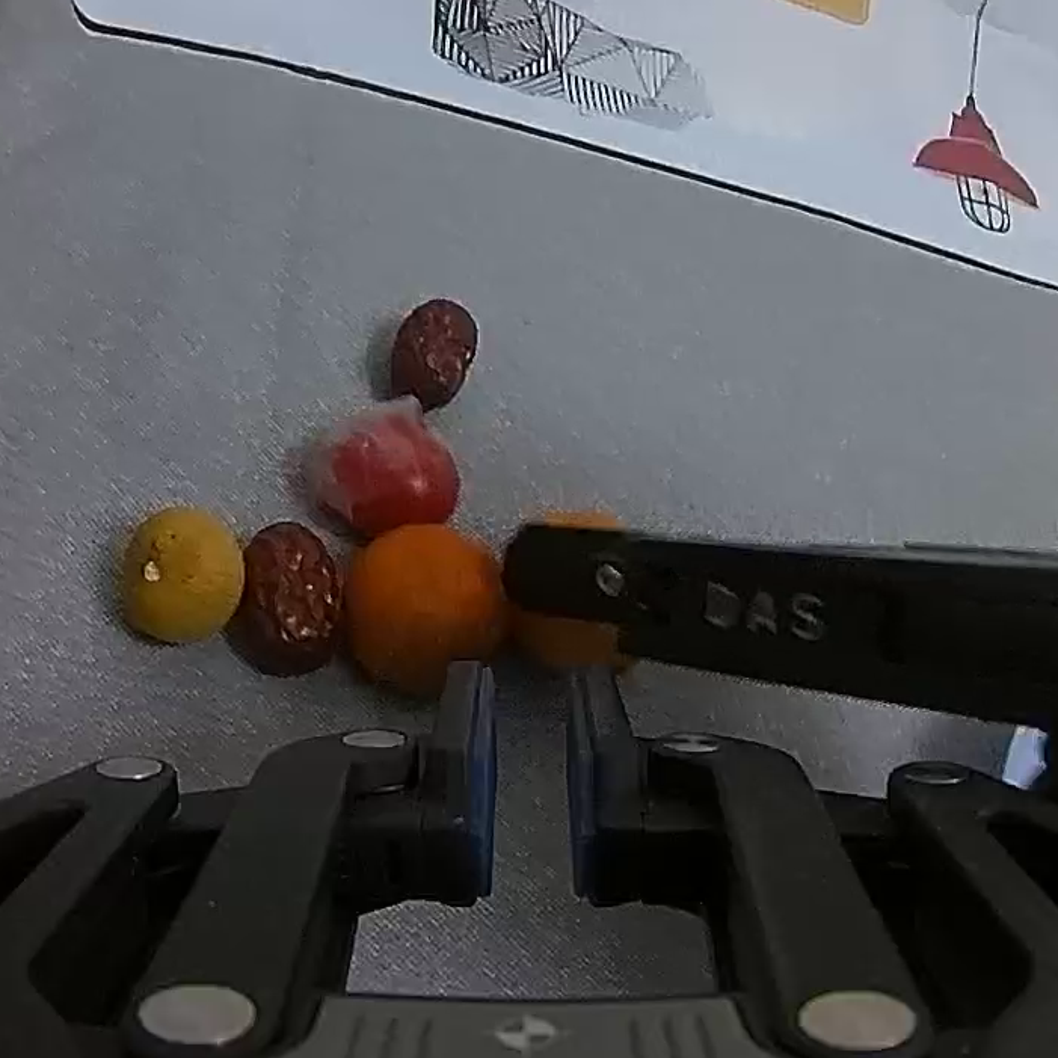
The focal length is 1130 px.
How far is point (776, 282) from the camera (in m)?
0.41
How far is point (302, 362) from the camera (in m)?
0.30
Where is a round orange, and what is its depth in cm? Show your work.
Location: (429, 604)
Opposite edges: (426, 524), (426, 696)
Span in pixels = 696 - 524 = 172 px
Actual span: about 3.8 cm
Distance = focal length * actual span / span in pixels = 1130 * 3.8 / 172 = 25.0 cm
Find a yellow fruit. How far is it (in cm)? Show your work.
Location: (186, 577)
Opposite edges: (181, 507), (181, 642)
Span in pixels = 642 - 507 = 135 px
Actual span: about 2.8 cm
Distance = focal length * actual span / span in pixels = 1130 * 2.8 / 135 = 23.4 cm
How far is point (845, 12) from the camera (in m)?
0.51
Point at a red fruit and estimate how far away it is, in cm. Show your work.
Location: (379, 474)
Opposite edges: (332, 514), (440, 442)
Span in pixels = sqrt((440 - 332)^2 + (514 - 442)^2) = 130 px
Actual span: about 3.1 cm
Distance = focal length * actual span / span in pixels = 1130 * 3.1 / 130 = 26.9 cm
